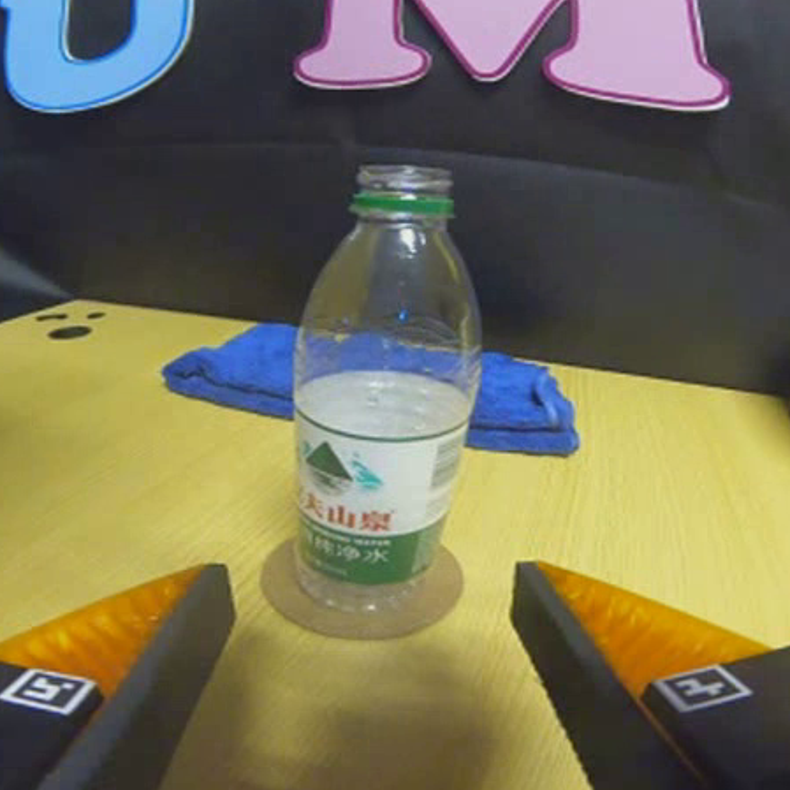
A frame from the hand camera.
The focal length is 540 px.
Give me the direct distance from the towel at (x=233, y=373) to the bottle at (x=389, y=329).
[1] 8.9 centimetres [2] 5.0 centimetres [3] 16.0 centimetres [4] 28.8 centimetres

4

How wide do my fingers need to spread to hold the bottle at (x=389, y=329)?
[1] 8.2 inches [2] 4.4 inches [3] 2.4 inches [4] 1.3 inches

3

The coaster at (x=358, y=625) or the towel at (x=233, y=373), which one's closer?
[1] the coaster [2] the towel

1

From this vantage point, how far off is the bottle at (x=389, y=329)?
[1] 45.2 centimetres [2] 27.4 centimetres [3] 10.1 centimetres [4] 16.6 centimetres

4

